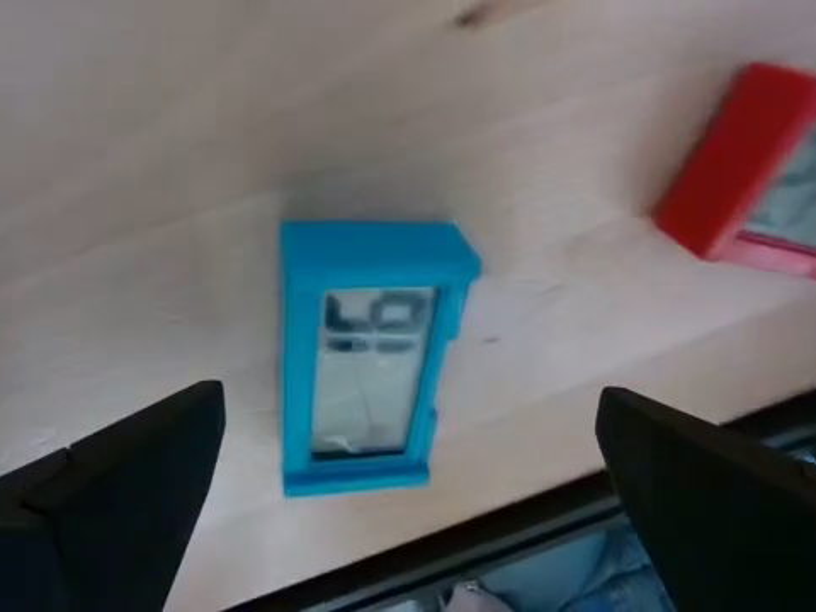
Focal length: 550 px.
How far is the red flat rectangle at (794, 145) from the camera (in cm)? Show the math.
Actual size ≈ 3.9 cm
Opposite edges: (770, 269), (809, 74)
Size in pixels = sqrt((809 - 770)^2 + (269 - 74)^2) = 199 px
Depth = focal length * actual size / size in pixels = 550 * 3.9 / 199 = 10.8 cm
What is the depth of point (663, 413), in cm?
8.9
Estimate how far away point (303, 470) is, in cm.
12.8
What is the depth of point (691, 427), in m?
0.084
